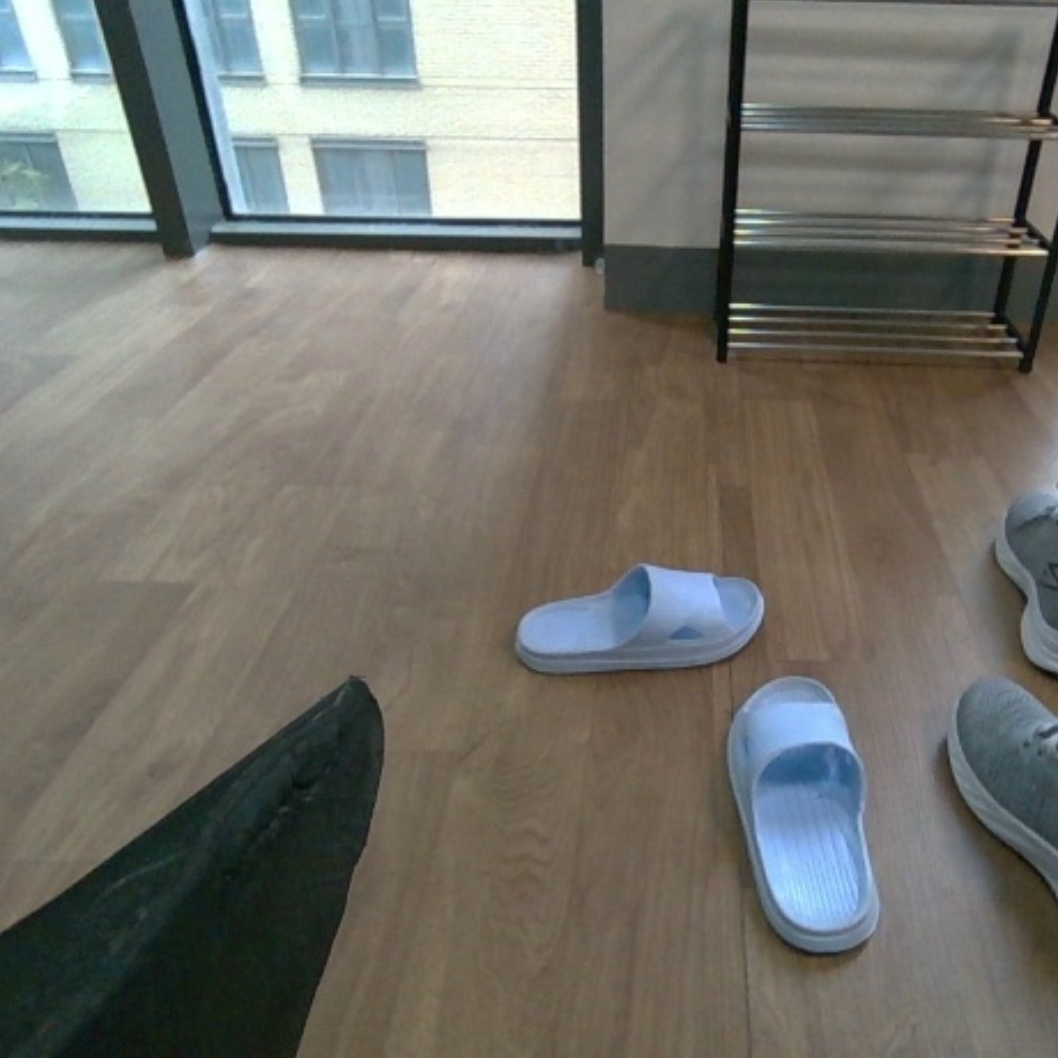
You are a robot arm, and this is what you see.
The distance between the camera and the lengthwise slide comes out to 0.667 m.
Measured across, the lengthwise slide comes to 0.091 m.
